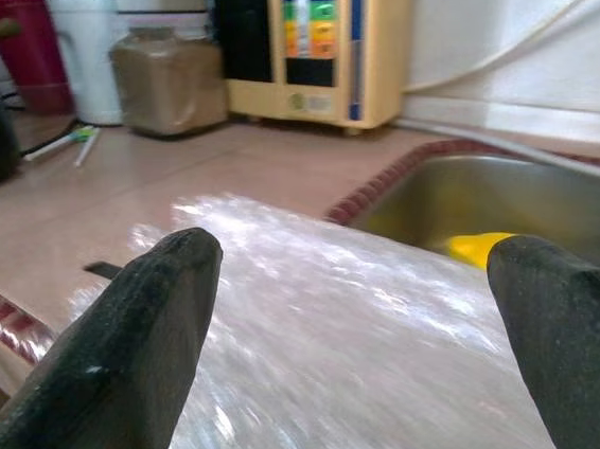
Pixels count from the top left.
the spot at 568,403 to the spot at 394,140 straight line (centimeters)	48.2
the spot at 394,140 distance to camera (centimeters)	52.6
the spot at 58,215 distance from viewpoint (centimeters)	36.7
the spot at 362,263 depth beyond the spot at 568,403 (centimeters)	14.7
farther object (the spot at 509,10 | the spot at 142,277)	spot at 509,10
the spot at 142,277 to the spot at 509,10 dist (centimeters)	59.1
